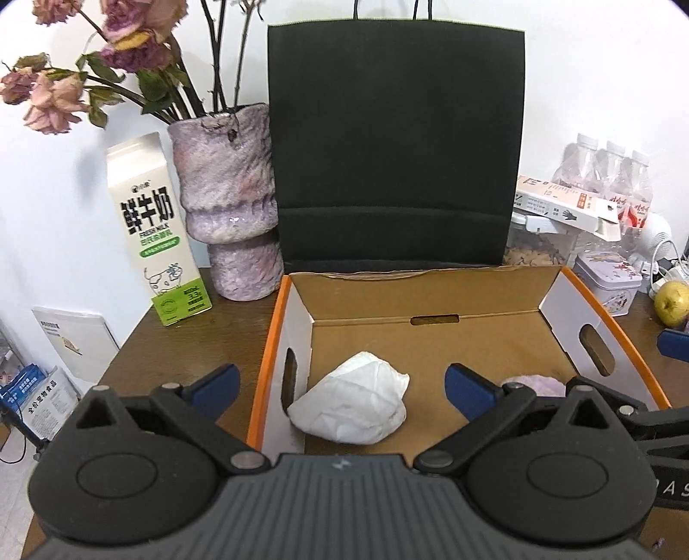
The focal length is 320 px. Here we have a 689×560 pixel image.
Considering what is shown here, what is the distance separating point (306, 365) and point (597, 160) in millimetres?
497

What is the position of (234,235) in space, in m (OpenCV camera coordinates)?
(-0.121, -0.058, 0.344)

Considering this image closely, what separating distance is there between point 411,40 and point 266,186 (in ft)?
0.724

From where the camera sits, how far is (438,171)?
297 millimetres

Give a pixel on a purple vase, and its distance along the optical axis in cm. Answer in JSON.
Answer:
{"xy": [226, 207], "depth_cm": 32.5}

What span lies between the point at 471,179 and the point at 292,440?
11.46 inches

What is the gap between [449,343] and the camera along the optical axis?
0.333 metres

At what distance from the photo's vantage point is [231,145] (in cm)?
29.4

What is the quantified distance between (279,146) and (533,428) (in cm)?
31.2

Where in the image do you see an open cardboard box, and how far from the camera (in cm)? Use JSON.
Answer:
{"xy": [431, 297], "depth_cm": 34.8}

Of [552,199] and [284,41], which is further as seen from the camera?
[552,199]

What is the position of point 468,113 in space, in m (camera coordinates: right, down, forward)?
(0.121, -0.167, 0.258)

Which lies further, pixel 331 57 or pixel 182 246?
pixel 182 246

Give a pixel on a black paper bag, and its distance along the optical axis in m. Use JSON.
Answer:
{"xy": [394, 147], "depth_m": 0.291}

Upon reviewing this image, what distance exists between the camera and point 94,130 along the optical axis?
391mm

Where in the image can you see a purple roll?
(534,384)

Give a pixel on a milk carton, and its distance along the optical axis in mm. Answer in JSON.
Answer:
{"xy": [155, 233], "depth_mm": 320}

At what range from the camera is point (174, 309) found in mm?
374

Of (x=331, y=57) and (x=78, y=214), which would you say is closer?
(x=331, y=57)

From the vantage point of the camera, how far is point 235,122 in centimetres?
28.0

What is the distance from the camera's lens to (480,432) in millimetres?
68

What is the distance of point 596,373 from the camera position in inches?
9.64
